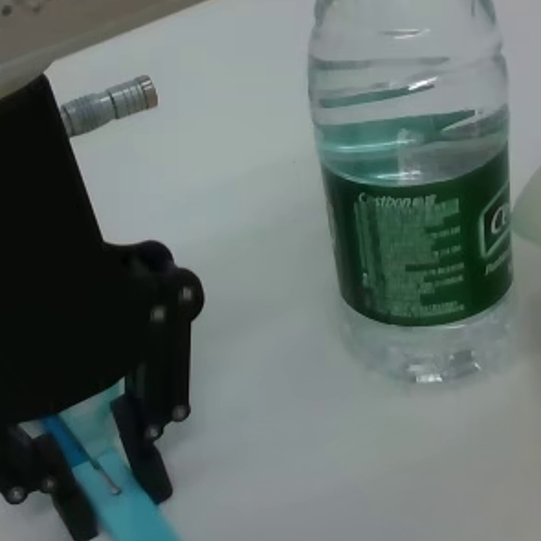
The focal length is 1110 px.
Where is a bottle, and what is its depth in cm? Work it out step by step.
Position in the image: (409, 76)
Edges: (312, 101), (507, 95)
Span in the image = √((507 − 312)² + (101 − 95)²) = 195 px
True span ≈ 5.7 cm
Distance from the camera = focal length × true span ÷ span in the image = 1110 × 5.7 ÷ 195 = 32.4 cm
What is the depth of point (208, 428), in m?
0.378
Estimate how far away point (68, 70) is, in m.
0.665
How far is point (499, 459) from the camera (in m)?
0.343
